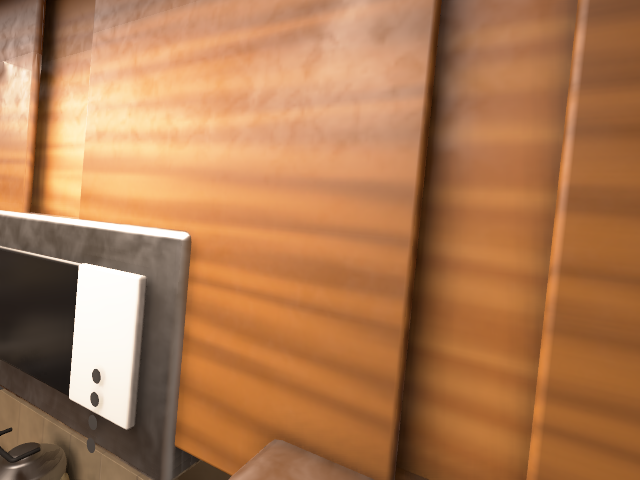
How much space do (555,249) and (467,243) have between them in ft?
0.246

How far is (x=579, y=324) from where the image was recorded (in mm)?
269

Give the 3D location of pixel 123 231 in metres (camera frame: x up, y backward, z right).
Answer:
(0.013, -0.511, -0.298)

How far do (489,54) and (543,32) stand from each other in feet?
0.150

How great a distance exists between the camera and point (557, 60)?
0.307 metres

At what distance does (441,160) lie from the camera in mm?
350

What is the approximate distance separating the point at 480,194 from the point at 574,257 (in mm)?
97

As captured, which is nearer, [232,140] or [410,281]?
[410,281]

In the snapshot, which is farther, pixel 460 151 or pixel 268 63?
pixel 268 63

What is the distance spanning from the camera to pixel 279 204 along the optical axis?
40.0 cm

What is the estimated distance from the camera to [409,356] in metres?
0.360

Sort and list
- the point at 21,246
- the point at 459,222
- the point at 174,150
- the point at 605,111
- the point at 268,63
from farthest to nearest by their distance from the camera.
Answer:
the point at 21,246
the point at 174,150
the point at 268,63
the point at 459,222
the point at 605,111

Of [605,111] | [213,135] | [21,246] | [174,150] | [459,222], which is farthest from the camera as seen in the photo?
[21,246]

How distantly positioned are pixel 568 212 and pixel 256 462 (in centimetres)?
37.7

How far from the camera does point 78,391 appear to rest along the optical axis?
1.728ft

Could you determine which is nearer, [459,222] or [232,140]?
[459,222]

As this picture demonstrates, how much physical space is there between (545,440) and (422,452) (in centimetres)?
12.2

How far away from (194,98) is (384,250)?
1.113 feet

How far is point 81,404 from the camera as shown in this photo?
52.3 cm

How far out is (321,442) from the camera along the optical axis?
0.369 m

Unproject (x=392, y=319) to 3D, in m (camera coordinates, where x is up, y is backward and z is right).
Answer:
(-0.079, -0.337, 0.072)

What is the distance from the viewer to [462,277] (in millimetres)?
339

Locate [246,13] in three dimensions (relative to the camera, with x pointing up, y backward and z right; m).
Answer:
(0.288, -0.428, -0.093)
